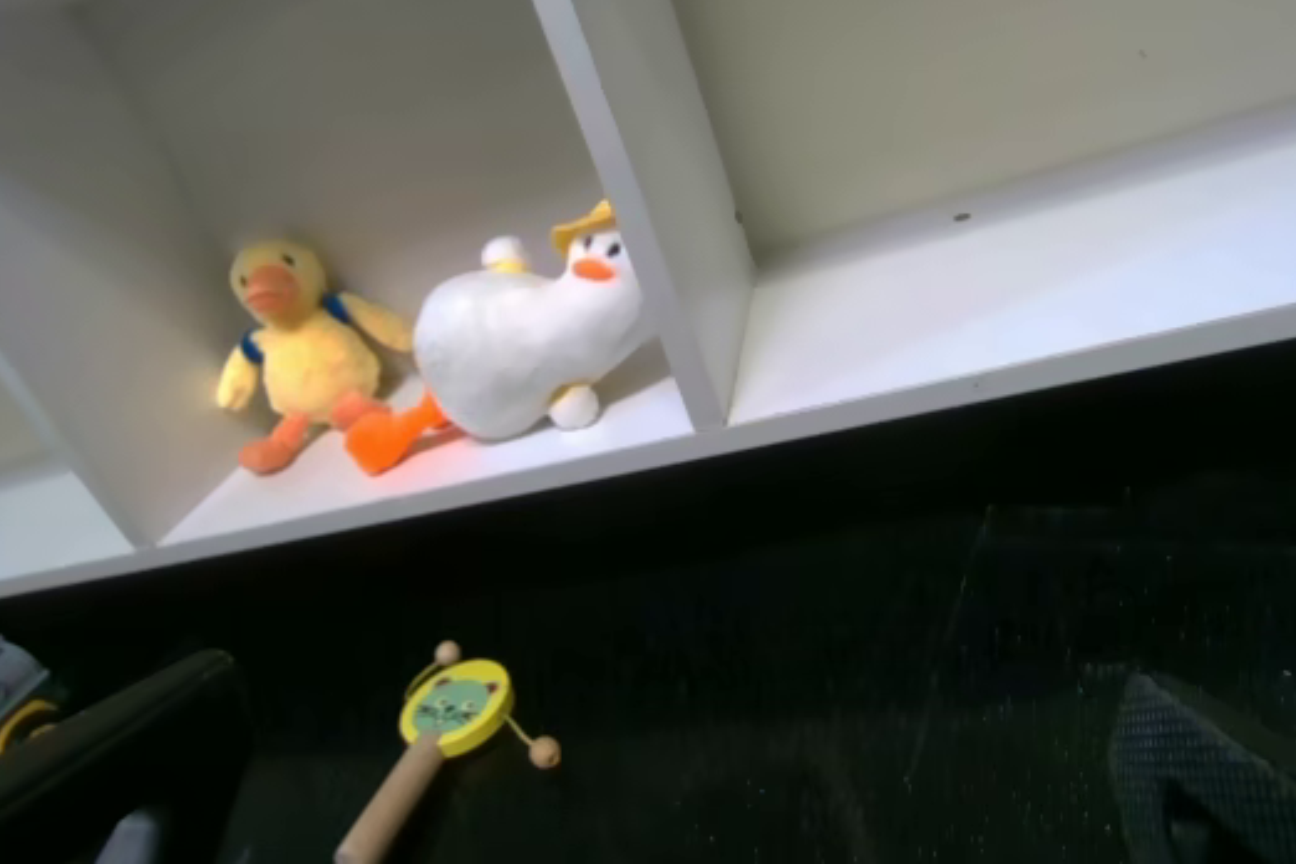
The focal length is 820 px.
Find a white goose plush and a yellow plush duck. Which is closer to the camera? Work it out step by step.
White goose plush: pixel (522, 333), depth: about 34.4 cm
Yellow plush duck: pixel (311, 356), depth: about 46.0 cm
Compare the depths: 34.4 < 46.0
Answer: white goose plush
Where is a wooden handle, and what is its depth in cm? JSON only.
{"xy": [378, 825], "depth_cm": 30.4}
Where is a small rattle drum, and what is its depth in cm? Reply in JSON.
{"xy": [460, 691], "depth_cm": 36.3}
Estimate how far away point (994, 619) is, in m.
0.30
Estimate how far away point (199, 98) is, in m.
0.47
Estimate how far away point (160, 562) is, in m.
0.43
